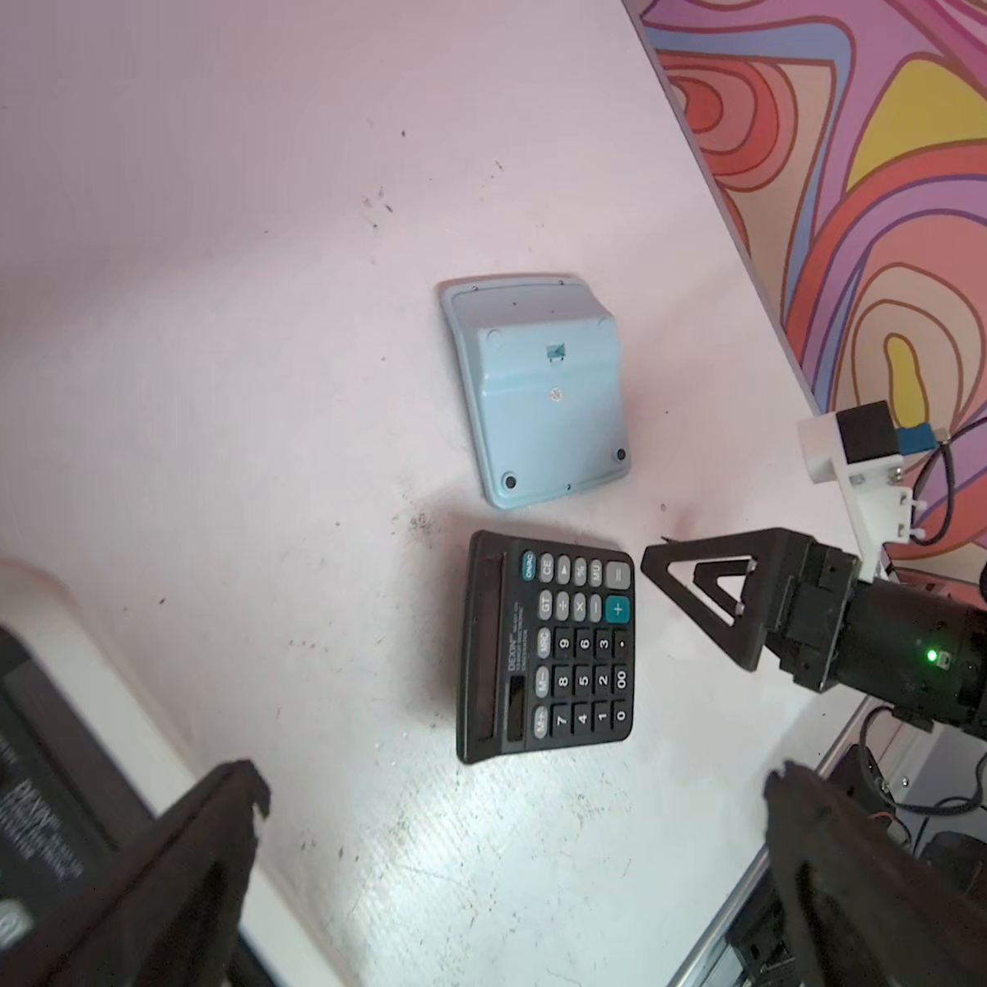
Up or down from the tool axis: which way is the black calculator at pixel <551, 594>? down
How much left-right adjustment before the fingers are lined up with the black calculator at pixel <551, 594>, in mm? right: 27
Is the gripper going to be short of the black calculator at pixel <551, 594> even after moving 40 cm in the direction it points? no
